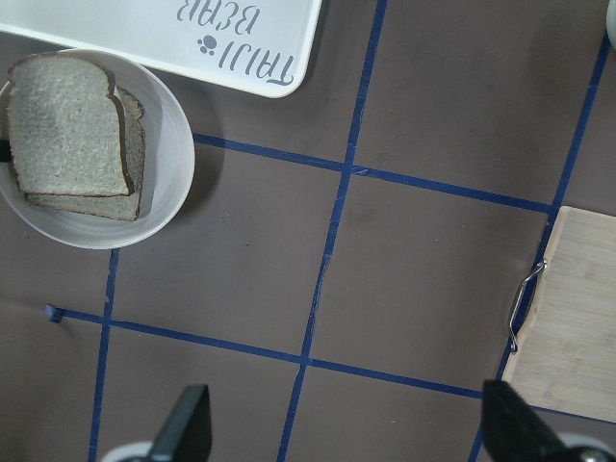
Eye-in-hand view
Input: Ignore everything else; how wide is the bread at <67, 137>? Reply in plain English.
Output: The estimated width of the bread at <67, 137> is 0.112 m.
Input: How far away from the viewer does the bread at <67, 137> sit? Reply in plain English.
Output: The depth at the bread at <67, 137> is 0.425 m.
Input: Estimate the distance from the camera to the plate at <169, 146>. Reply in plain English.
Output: From the viewpoint of this photo, the plate at <169, 146> is 0.484 m away.
